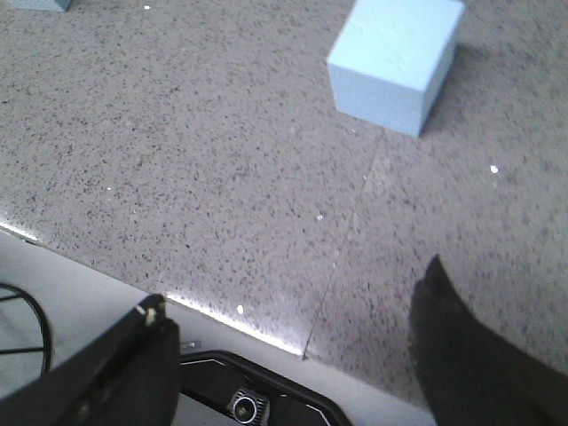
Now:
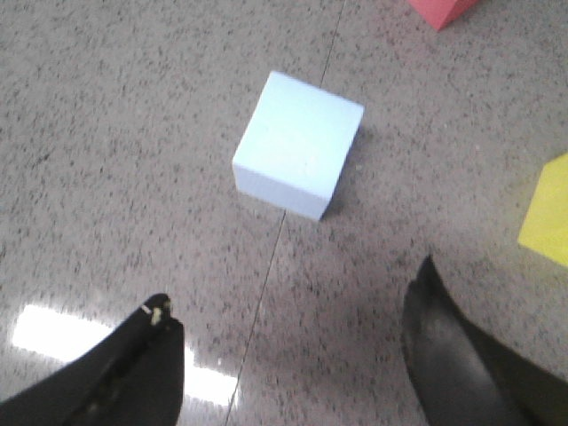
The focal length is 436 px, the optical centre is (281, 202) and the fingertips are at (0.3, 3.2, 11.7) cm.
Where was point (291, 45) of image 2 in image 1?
out of view
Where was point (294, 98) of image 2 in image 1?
[389, 0]
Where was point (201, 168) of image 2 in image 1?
[305, 92]
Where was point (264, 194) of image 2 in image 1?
[360, 107]
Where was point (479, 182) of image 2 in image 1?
out of view
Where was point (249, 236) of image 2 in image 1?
[347, 152]
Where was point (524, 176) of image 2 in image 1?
out of view
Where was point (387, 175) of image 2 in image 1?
[497, 92]
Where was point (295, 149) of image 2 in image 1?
[389, 45]
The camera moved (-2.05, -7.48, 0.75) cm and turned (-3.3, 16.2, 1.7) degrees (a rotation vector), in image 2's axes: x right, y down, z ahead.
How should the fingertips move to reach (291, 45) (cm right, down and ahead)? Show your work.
In image 1: out of view, so can't triangulate
Estimated depth: about 32.9 cm
Right of the camera = (x - centre x) * depth / focal length = (291 - 281) * 32.9 / 436 = 0.8 cm
Down from the camera = (y - centre y) * depth / focal length = (45 - 202) * 32.9 / 436 = -11.8 cm
Offset = (right, down, depth) - fingertips = (0.8, -11.8, 32.9) - (0.3, 3.2, 11.7) = (0.5, -15.0, 21.2) cm
Between the fingers? no
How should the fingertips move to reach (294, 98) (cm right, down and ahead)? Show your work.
In image 1: (389, 0)
Lens distortion: small
With the camera's turn undone = (389, 0) rotated by (3.3, -16.2, -1.7) degrees = (258, -27)
Disparity in y = -27 - 98 = -125 px
Pixels from centre = -27 - 202 = -229 px
Depth = (focal length * move down - pixels from centre * move ahead) / disparity = (436 * (-7.48) - (-229) * 0.75) / (-125) = (-3261.28 - (-171.75)) / (-125) = -3089.53 / (-125) = 24.7 cm
Right of the camera = (x - centre x) * depth / focal length = (294 - 281) * 24.7 / 436 = 0.7 cm
Down from the camera = (y - centre y) * depth / focal length = (98 - 202) * 24.7 / 436 = -5.9 cm
Offset = (right, down, depth) - fingertips = (0.7, -5.9, 24.7) - (0.3, 3.2, 11.7) = (0.4, -9.1, 13.0) cm
Between the fingers? no
